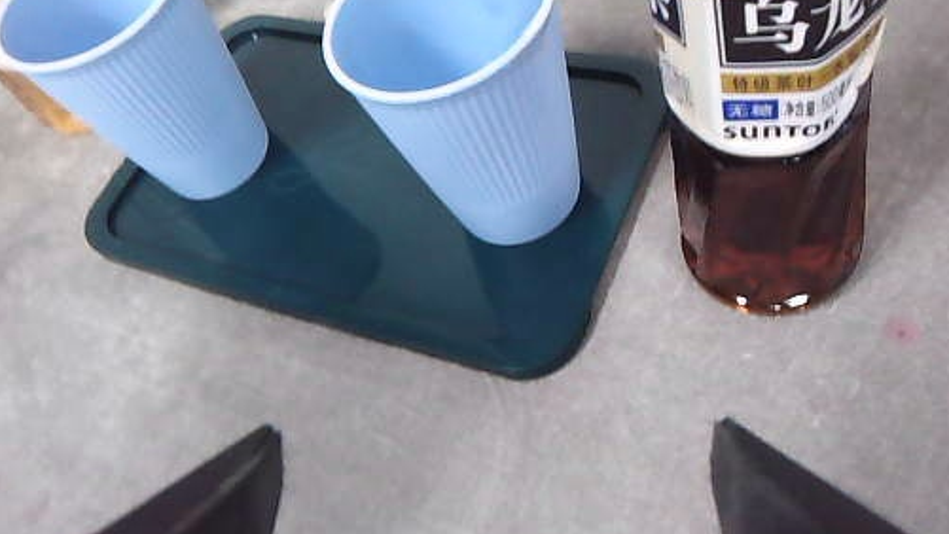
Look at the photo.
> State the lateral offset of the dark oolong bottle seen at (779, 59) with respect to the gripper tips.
Right: 68 millimeters
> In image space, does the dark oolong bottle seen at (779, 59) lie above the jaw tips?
Yes
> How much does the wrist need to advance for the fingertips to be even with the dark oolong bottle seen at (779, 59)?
102 millimeters
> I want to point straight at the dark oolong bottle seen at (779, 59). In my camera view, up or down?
Up
